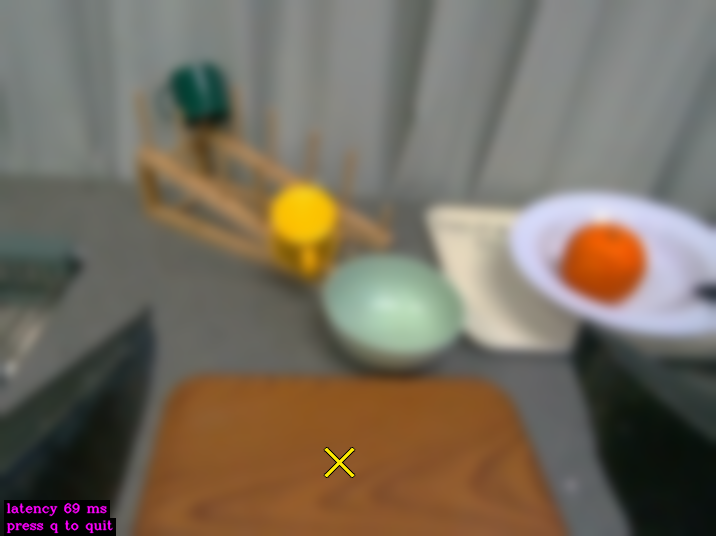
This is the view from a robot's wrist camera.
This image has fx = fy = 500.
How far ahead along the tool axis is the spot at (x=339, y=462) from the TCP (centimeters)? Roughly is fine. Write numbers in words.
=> seventeen centimetres
